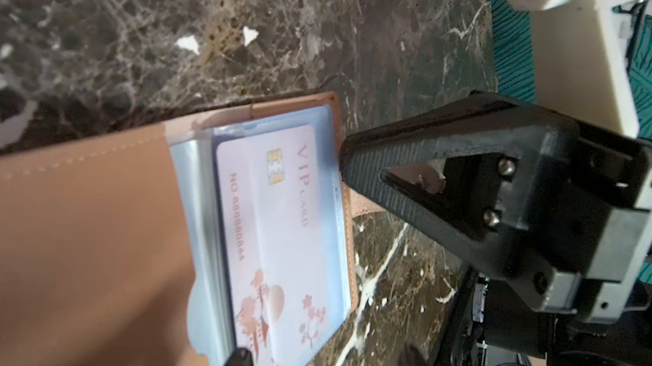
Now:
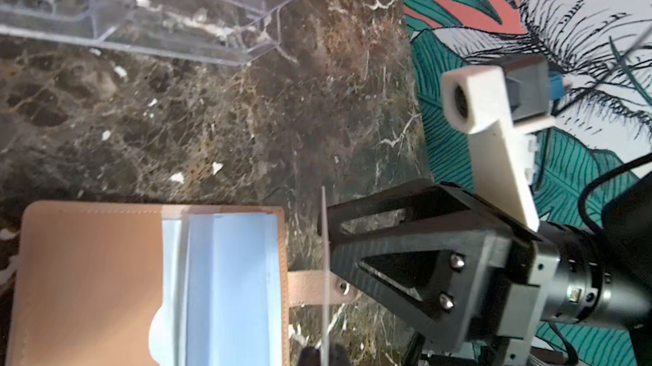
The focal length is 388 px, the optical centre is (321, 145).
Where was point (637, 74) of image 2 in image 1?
out of view
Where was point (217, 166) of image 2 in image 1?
[251, 33]
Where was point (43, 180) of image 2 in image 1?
out of view
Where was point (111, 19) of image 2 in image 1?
out of view
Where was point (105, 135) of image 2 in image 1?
out of view
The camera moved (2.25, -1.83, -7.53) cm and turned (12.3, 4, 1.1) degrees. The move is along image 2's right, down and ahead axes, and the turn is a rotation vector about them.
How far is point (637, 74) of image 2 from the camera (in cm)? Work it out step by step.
Same point in image 1: out of view, so can't triangulate
Estimated depth ≈ 55.8 cm
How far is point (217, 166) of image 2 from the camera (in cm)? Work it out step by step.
Same point in image 1: (251, 33)
Lens distortion: small, but non-square pixels can throw off triangulation
Estimated depth ≈ 22.4 cm
